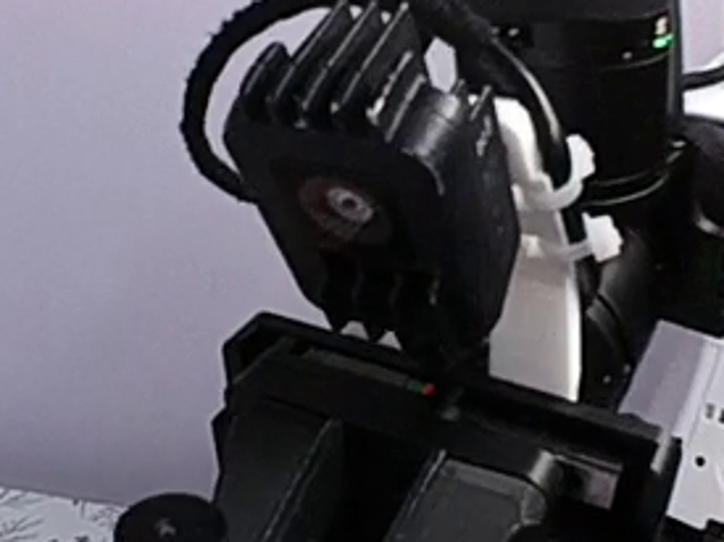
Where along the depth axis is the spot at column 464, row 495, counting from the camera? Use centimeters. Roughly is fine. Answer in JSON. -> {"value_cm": 15}
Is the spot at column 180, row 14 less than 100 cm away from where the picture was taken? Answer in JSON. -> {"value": true}
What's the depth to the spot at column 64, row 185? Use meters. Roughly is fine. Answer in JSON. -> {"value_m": 0.71}
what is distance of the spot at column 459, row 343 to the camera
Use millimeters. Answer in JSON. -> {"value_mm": 147}
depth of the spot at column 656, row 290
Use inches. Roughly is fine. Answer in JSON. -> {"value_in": 10}
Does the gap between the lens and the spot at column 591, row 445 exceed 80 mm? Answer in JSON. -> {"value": true}
